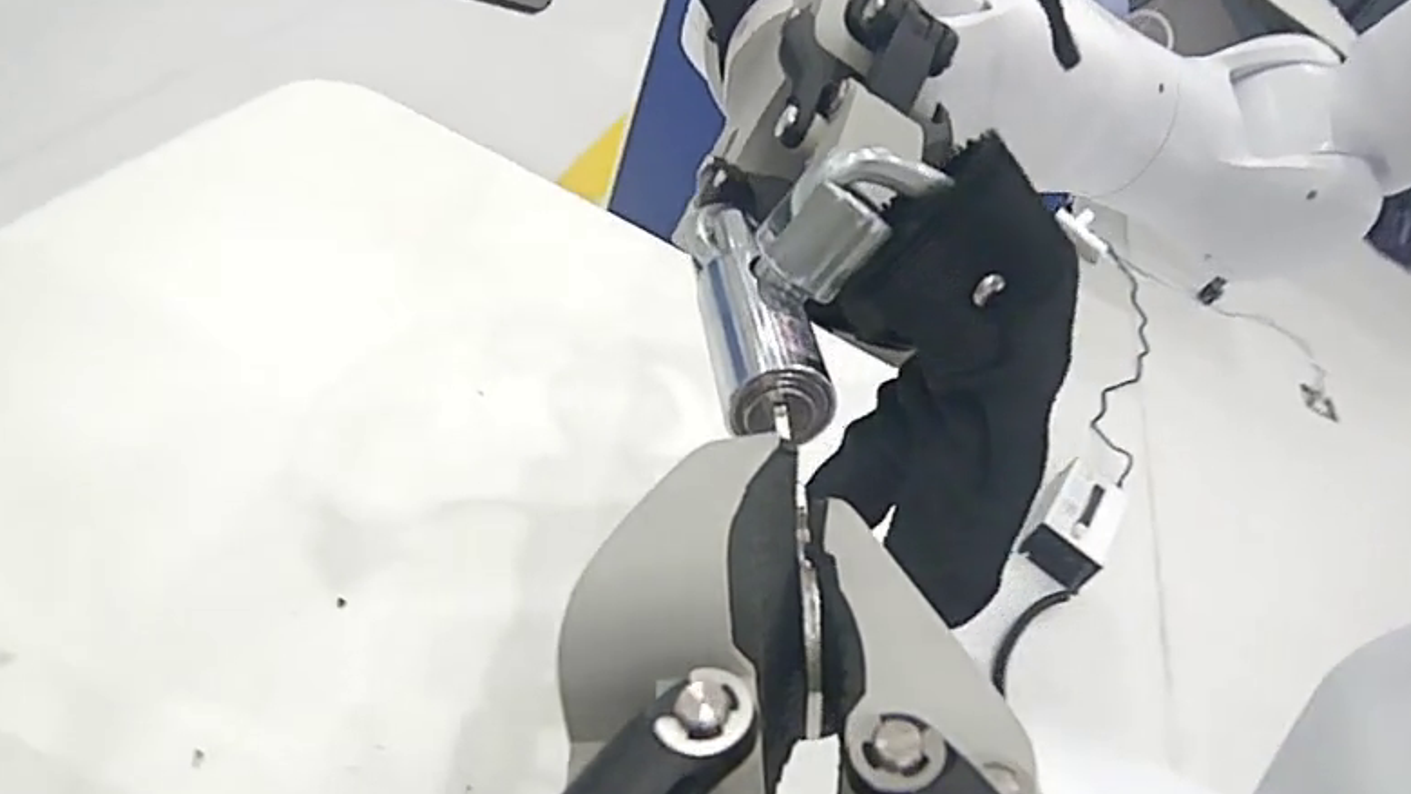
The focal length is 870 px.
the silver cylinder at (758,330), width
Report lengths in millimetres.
18 mm.
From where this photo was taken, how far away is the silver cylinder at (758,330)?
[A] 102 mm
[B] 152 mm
B
